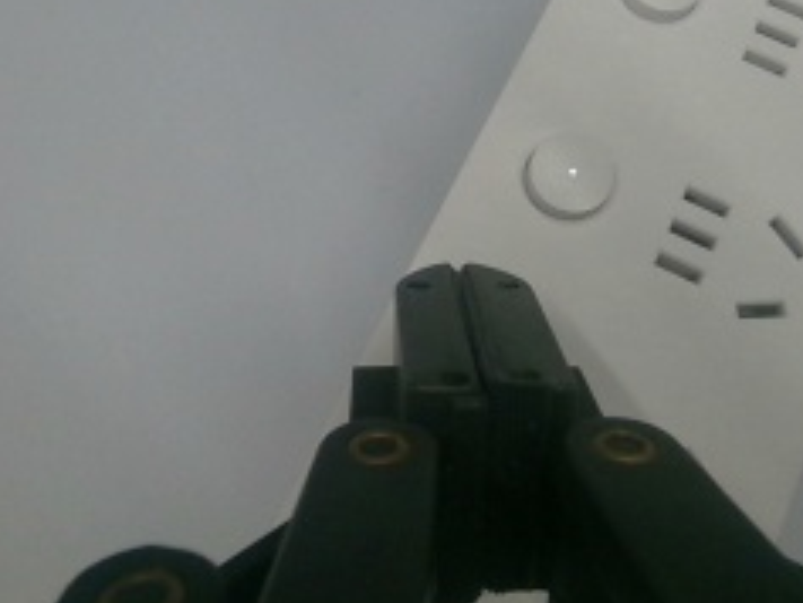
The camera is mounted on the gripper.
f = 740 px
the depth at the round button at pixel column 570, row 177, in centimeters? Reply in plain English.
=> The round button at pixel column 570, row 177 appears at a camera distance of 11.9 centimeters.
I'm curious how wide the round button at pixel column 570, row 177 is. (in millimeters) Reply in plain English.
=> A gripper closing on the round button at pixel column 570, row 177 needs an opening of about 15 millimeters.
